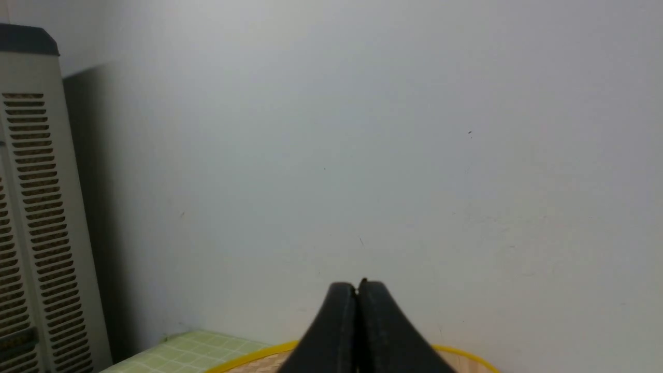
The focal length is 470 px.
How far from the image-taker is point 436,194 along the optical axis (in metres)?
0.698

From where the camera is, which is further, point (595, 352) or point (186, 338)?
point (186, 338)

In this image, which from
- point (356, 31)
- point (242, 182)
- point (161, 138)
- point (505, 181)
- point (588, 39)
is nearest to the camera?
point (588, 39)

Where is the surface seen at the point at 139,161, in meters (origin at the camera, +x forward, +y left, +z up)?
(1.133, 0.485, 0.081)

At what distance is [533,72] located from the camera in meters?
0.596

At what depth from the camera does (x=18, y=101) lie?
1056 mm

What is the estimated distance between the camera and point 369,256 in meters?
0.786

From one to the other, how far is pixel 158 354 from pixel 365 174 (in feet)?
2.161

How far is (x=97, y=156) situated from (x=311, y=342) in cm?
132.4

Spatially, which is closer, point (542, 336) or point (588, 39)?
point (588, 39)

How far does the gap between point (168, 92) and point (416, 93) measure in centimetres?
59.6

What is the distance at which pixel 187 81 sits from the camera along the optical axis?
3.230ft

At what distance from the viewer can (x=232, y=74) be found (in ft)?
2.974

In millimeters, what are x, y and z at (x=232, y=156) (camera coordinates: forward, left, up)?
(942, 219, 77)

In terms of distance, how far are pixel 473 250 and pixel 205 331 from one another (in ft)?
2.403

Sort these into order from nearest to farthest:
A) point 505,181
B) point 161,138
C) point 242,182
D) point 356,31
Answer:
1. point 505,181
2. point 356,31
3. point 242,182
4. point 161,138

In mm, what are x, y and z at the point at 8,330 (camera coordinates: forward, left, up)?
(1021, 726, -294)

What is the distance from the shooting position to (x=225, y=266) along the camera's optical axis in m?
1.010

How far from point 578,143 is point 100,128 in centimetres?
110.8

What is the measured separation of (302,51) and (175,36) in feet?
1.139

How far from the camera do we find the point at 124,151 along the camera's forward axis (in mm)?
1163

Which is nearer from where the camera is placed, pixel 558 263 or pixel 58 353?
pixel 558 263

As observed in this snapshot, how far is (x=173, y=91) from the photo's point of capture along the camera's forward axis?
101.8cm
